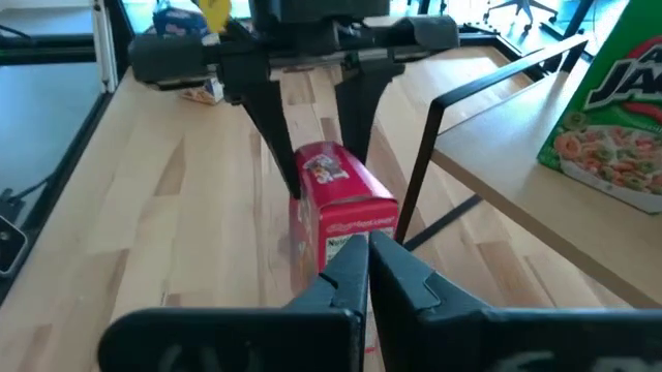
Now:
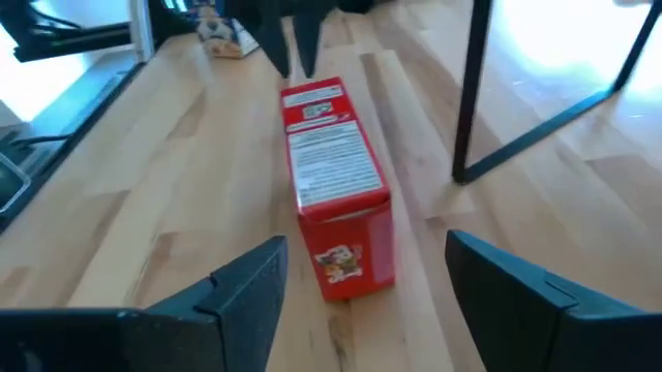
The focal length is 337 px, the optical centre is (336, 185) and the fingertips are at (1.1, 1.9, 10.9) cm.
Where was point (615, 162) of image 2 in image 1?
[493, 247]
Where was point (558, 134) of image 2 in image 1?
[462, 220]
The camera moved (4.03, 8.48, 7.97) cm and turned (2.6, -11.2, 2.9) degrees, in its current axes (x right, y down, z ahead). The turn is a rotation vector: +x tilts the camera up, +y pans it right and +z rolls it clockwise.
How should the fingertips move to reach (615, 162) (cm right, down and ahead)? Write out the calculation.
In image 1: (493, 247)
Lens distortion: small
Without the rotation = (493, 247) rotated by (-2.6, 11.2, -2.9) degrees = (589, 261)
Disparity in y = 261 − 162 = 99 px
Pixels from centre = 261 − 185 = 76 px
Depth = (focal length × move down − pixels from centre × move ahead) ÷ disparity = (337 × 8.48 − 76 × 7.97) ÷ 99 = (2857.76 − 605.72) ÷ 99 = 2252.04 ÷ 99 = 22.7 cm
Right of the camera ≈ 19.1 cm
Down from the camera ≈ -1.6 cm
Offset = (right, down, depth) − fingertips = (19.1, -1.6, 22.7) − (1.1, 1.9, 10.9) = (18.0, -3.5, 11.8) cm
Between the fingers? no
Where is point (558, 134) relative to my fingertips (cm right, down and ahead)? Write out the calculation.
In image 1: (462, 220)
Lens distortion: small
Without the rotation = (462, 220) rotated by (-2.6, 11.2, -2.9) degrees = (547, 231)
Disparity in y = 231 − 134 = 97 px
Pixels from centre = 231 − 185 = 46 px
Depth = (focal length × move down − pixels from centre × move ahead) ÷ disparity = (337 × 8.48 − 46 × 7.97) ÷ 97 = (2857.76 − 366.62) ÷ 97 = 2491.14 ÷ 97 = 25.7 cm
Right of the camera ≈ 17.1 cm
Down from the camera ≈ -3.9 cm
Offset = (right, down, depth) − fingertips = (17.1, -3.9, 25.7) − (1.1, 1.9, 10.9) = (16.0, -5.8, 14.8) cm
Between the fingers? no
